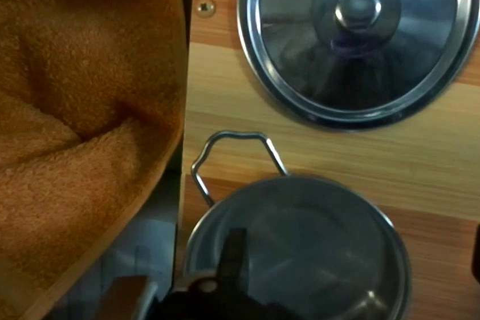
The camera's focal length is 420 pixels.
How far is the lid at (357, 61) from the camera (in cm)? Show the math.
True size ≈ 8.9 cm
Opposite edges: (249, 61), (464, 61)
Size in pixels = 464 - 249 = 215 px
Depth = focal length × true size / size in pixels = 420 × 8.9 / 215 = 17.4 cm
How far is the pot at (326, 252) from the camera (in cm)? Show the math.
True size ≈ 10.6 cm
Opposite edges: (201, 194), (410, 280)
Size in pixels = √((410 - 201)² + (280 - 194)²) = 226 px
Depth = focal length × true size / size in pixels = 420 × 10.6 / 226 = 19.7 cm
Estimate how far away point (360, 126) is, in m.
0.183
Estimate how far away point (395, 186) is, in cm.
19.1
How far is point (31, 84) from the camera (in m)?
0.242
